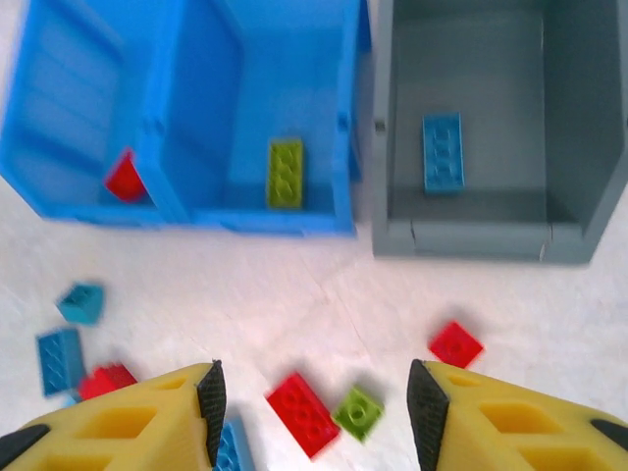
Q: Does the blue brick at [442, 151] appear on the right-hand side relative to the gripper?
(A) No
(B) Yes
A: (B)
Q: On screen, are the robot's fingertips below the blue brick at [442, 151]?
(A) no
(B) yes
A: (B)
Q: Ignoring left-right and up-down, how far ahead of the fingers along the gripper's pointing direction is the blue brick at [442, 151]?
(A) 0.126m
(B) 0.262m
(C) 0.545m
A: (B)
